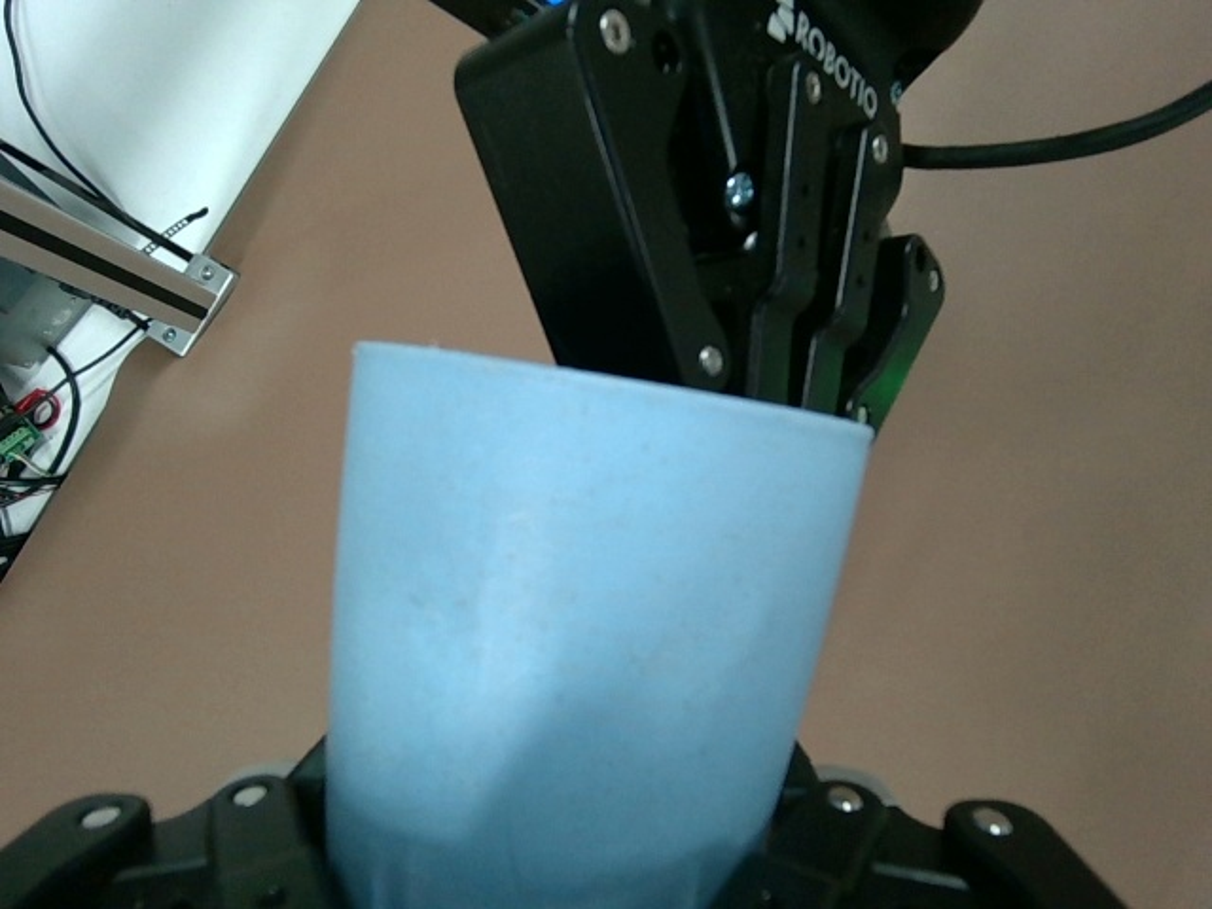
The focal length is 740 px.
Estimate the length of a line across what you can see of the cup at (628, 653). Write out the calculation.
Actual size ≈ 6.6 cm
Opposite edges: (334, 622), (810, 673)
Apparent size = √((810 - 334)² + (673 - 622)²) = 479 px
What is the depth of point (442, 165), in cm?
58.3
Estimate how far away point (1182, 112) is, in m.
0.253
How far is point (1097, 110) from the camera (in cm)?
52.6
